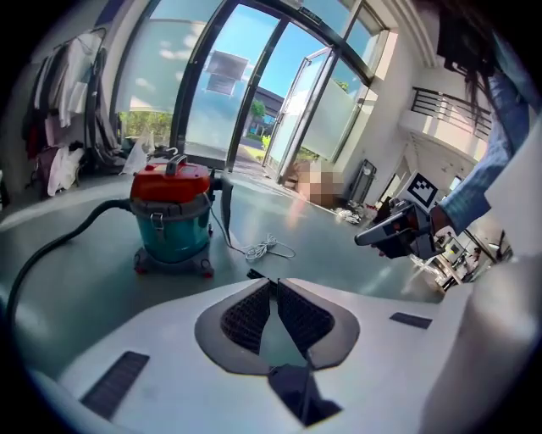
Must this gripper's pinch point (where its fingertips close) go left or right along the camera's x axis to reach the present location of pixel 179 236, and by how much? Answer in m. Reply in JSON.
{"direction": "left", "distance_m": 0.337}

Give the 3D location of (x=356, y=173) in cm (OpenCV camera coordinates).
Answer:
(163.8, -85.0, 221.1)

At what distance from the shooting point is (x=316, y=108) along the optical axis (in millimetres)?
1528

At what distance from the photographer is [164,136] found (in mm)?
1151

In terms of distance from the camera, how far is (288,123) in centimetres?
182.3

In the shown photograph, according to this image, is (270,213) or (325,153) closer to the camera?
(270,213)

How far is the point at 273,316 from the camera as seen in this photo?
1.529ft

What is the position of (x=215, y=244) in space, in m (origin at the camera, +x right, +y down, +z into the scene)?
(-0.338, 0.164, 0.689)

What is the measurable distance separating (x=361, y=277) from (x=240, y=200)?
4.125ft

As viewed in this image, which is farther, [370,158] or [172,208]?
[370,158]

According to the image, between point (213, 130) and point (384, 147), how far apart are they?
10.410 ft

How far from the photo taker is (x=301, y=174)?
209.3cm

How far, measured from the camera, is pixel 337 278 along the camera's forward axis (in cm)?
77.1

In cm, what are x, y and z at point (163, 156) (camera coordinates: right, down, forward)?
(-133.6, -72.5, 118.0)

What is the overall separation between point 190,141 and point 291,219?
1.571 m

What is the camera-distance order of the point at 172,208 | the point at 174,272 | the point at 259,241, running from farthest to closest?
the point at 259,241, the point at 174,272, the point at 172,208

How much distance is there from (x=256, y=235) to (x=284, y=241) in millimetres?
220

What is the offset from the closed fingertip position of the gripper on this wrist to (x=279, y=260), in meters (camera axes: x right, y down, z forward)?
(0.022, 0.221, 0.653)

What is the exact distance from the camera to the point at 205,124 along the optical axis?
1262 millimetres

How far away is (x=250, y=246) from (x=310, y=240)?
0.539 metres

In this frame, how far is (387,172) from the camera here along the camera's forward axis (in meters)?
2.449

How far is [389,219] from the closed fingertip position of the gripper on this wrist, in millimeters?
221

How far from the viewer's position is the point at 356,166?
2111 mm

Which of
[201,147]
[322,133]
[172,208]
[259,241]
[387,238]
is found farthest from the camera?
[322,133]

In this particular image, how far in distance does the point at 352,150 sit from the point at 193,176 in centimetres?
250.4

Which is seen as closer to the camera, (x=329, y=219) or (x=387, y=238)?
(x=387, y=238)

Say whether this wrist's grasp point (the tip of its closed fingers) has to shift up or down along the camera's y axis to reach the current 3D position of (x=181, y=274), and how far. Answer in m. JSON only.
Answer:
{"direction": "down", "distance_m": 0.207}
